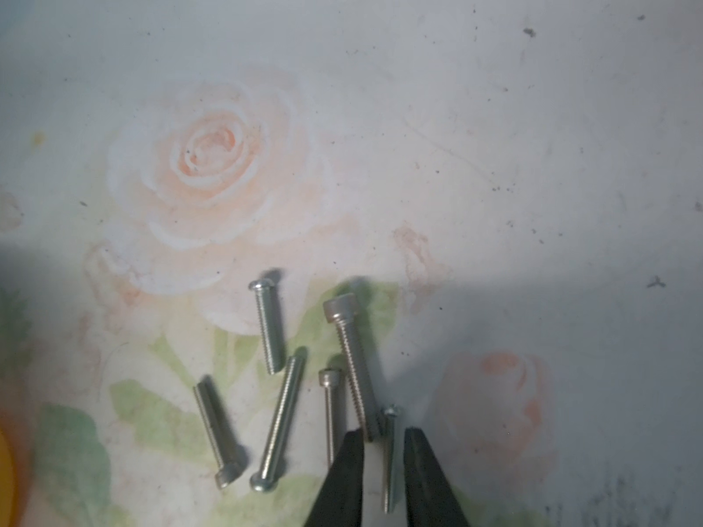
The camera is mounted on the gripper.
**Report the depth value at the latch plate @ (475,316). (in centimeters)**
This image doesn't seem to have a latch plate in it.

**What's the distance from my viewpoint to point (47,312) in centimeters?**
13.9 centimeters.

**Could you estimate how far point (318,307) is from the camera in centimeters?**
11.8 centimeters.

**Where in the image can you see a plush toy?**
I can't tell, because I don't see any plush toy.

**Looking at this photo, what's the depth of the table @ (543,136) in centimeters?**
11.4 centimeters.

